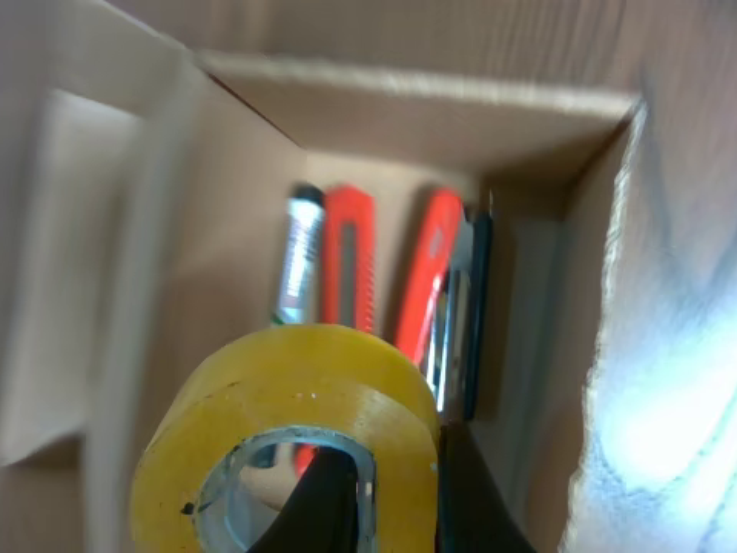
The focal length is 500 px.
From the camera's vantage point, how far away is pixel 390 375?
0.277 ft

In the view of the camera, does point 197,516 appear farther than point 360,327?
No

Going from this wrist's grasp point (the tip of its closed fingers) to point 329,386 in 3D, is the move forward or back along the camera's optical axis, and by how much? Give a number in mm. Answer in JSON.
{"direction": "back", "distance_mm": 17}

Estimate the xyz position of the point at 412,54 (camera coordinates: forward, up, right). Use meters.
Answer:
(0.248, 0.111, 0.022)

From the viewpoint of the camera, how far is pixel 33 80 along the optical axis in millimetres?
298

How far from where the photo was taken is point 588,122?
0.479ft

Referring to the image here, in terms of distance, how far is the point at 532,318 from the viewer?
0.23 m

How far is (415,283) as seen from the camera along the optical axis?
0.22 meters

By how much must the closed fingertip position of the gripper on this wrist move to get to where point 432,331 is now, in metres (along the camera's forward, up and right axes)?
(0.132, 0.009, 0.027)

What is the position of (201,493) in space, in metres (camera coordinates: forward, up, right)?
(0.083, -0.036, -0.027)

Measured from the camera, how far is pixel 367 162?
247 mm

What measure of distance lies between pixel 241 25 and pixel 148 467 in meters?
0.25

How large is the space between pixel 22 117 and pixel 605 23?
324mm

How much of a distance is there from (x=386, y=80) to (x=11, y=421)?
0.29 metres

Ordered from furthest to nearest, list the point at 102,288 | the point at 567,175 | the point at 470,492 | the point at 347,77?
the point at 102,288 > the point at 567,175 > the point at 347,77 > the point at 470,492

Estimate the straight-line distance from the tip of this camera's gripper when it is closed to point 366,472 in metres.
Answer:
0.02

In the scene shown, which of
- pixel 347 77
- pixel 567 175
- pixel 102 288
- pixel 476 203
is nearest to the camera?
pixel 347 77

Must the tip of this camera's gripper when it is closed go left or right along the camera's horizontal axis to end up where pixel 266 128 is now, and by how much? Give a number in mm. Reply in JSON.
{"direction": "left", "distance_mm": 48}

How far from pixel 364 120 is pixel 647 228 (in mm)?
137

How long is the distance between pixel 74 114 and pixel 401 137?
20.7cm

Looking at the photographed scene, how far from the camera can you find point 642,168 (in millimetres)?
223

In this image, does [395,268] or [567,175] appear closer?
[567,175]

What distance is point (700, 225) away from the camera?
21.7cm

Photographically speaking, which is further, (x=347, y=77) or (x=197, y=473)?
(x=347, y=77)

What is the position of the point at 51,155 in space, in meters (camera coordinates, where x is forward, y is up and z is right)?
(0.293, 0.070, -0.184)

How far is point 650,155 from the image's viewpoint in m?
0.22

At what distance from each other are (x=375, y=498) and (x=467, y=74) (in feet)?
0.71
